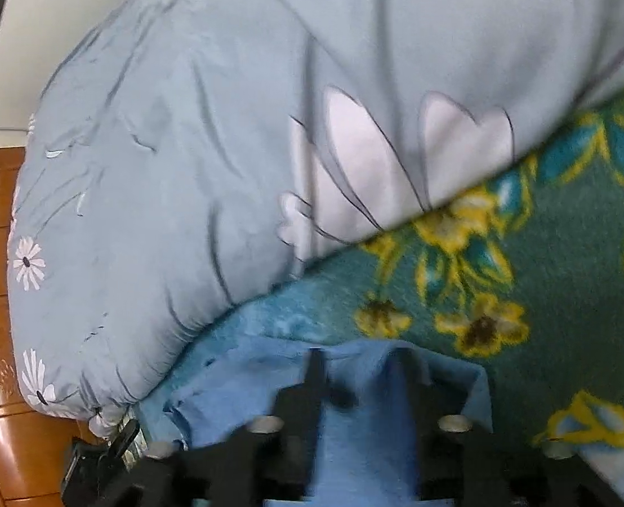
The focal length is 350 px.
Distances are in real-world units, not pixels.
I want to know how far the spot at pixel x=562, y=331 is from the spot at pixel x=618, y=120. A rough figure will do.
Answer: Roughly 8 cm in a straight line.
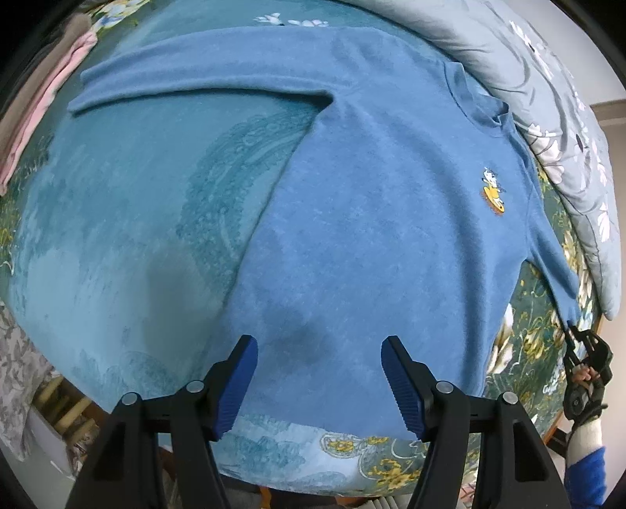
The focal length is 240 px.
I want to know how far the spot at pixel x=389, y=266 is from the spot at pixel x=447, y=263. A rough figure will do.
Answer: Roughly 7 cm in a straight line.
